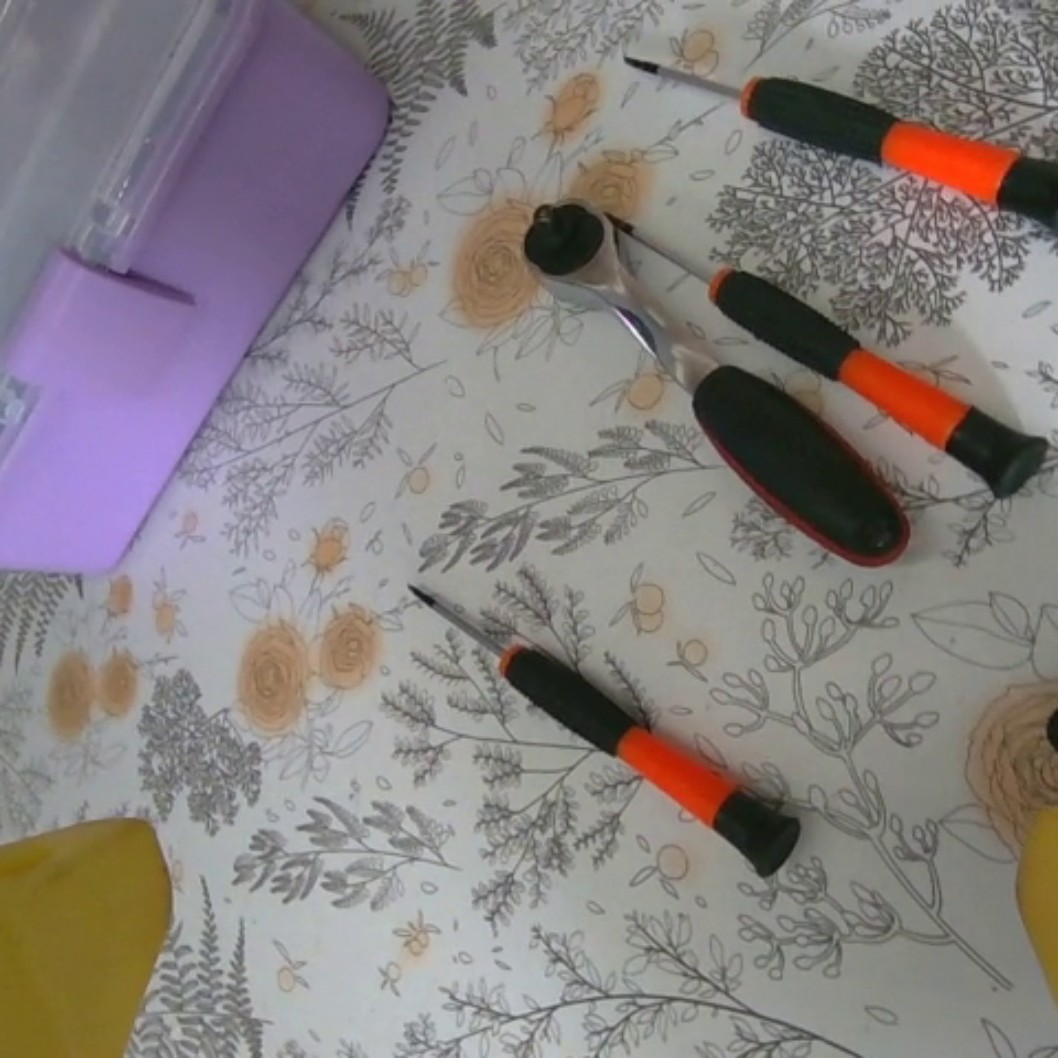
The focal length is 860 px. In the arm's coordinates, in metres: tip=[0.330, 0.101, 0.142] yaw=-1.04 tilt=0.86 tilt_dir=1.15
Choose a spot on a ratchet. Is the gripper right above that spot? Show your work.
Ratchet: pixel (754, 419)
Where the gripper would land: (901, 783)
Error right in the picture ≈ -0.022 m
Error up in the picture ≈ 0.086 m
Picture right, in the arm's axes = (cos(yaw), sin(yaw)) = (cos(-1.04), sin(-1.04)) = (0.506, -0.862)
Picture up, in the arm's axes = (-sin(yaw), cos(yaw)) = (0.862, 0.506)
Move = error right * picture right + error up * picture up = -0.022 * (0.506, -0.862) + 0.086 * (0.862, 0.506) = (0.063, 0.062) m
Goal = tip + move = (0.330, 0.101) + (0.063, 0.062) = (0.393, 0.163) m
Distance to move = sqrt(0.063^2 + 0.062^2) = 0.088 m
Lined up (within 0.02 m)? 0.088 >= 0.02, so no
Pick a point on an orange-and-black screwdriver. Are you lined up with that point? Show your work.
Orange-and-black screwdriver: pixel (624, 754)
Where the gripper would land: (901, 783)
Error right in the picture ≈ -0.067 m
Error up in the picture ≈ 0.007 m
Picture right, in the arm's axes = (cos(yaw), sin(yaw)) = (cos(-1.04), sin(-1.04)) = (0.506, -0.862)
Picture up, in the arm's axes = (-sin(yaw), cos(yaw)) = (0.862, 0.506)
Move = error right * picture right + error up * picture up = -0.067 * (0.506, -0.862) + 0.007 * (0.862, 0.506) = (-0.028, 0.061) m
Goal = tip + move = (0.330, 0.101) + (-0.028, 0.061) = (0.302, 0.162) m
Distance to move = sqrt((-0.028)^2 + 0.061^2) = 0.067 m
Lined up (within 0.02 m)? 0.067 >= 0.02, so no
